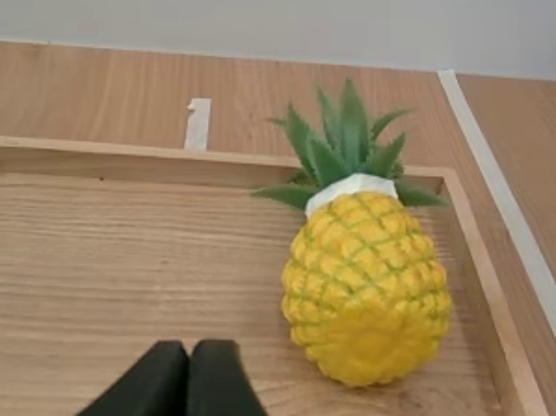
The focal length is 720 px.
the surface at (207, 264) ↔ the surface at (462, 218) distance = 11.7 centimetres
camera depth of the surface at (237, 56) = 48.3 centimetres
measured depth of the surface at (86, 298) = 28.7 centimetres
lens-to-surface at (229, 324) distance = 28.3 centimetres
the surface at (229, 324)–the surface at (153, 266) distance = 4.5 centimetres
